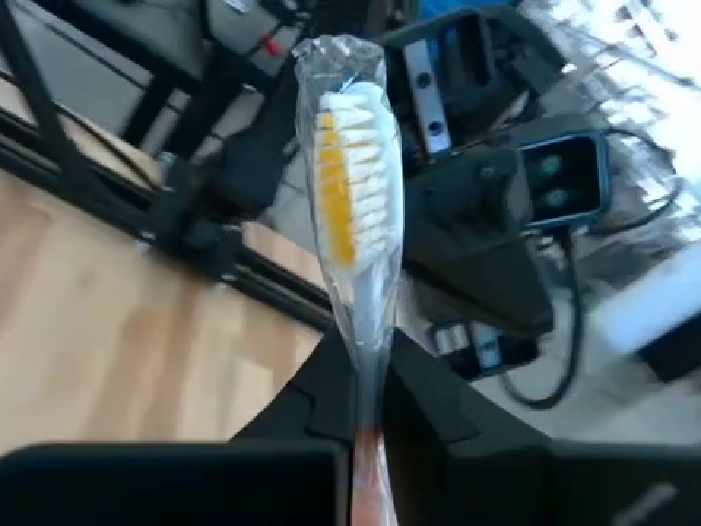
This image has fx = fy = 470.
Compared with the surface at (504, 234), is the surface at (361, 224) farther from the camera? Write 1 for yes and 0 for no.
0
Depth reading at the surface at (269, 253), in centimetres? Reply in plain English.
The surface at (269, 253) appears at a camera distance of 68.1 centimeters.
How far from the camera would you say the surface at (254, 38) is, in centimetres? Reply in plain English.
The range from the camera to the surface at (254, 38) is 87.5 centimeters.
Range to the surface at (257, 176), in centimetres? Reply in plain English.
Looking through the camera, the surface at (257, 176) is about 50.1 centimeters away.
